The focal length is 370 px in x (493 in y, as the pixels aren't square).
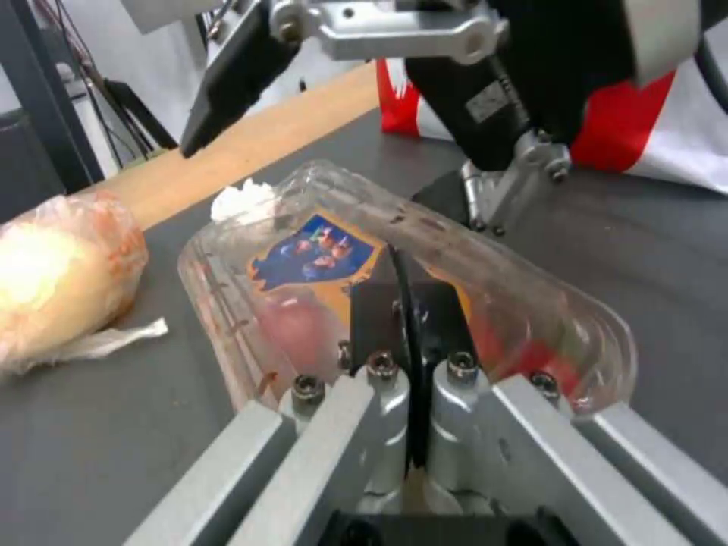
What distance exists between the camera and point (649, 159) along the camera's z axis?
0.207m

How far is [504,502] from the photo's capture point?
0.277 ft

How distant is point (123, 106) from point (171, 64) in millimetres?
510

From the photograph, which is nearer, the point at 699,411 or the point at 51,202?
the point at 699,411

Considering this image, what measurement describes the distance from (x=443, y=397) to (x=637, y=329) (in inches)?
4.42

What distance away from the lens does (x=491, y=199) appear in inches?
6.07

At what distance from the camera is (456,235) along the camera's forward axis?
0.731 feet

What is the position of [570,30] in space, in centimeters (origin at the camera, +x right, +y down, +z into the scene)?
(5.5, -4.9, 9.7)

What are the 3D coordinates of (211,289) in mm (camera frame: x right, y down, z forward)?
(-93, 7, 225)

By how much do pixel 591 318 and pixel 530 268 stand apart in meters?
0.036

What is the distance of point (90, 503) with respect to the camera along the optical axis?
0.140 meters

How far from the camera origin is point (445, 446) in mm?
95

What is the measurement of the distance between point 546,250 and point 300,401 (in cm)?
16.1

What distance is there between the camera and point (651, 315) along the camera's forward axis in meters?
0.155

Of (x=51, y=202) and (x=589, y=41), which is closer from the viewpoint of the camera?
(x=589, y=41)

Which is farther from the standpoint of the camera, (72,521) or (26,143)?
(26,143)

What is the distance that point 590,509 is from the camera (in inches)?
2.41
